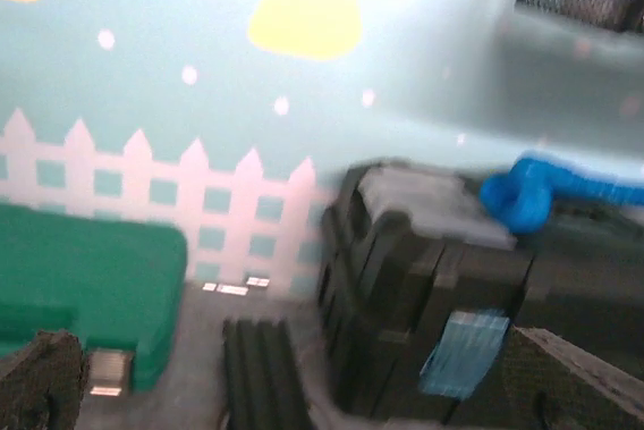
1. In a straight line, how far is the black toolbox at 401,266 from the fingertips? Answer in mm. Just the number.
230
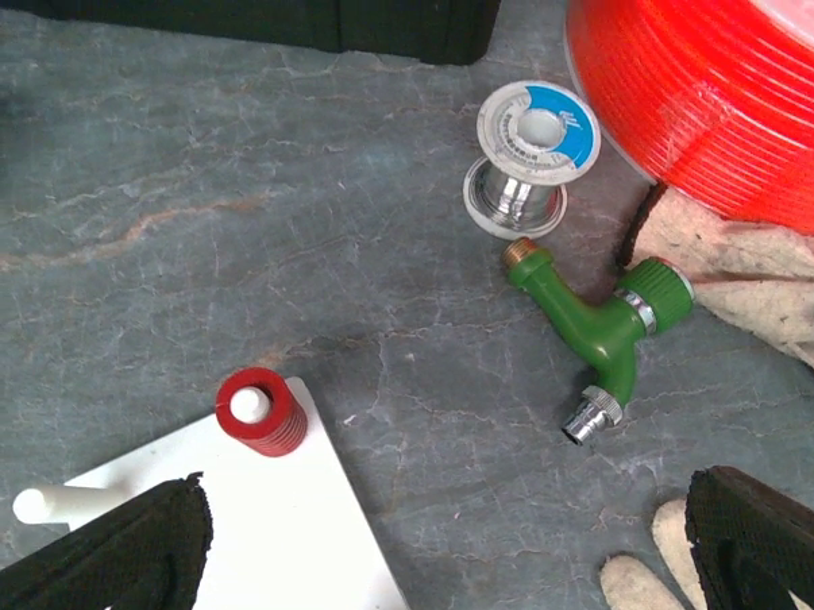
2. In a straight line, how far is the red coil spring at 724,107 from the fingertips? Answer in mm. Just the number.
271
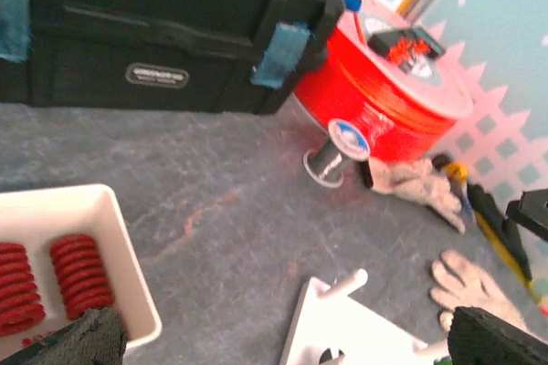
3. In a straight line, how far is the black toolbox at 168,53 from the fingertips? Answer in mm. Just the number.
324
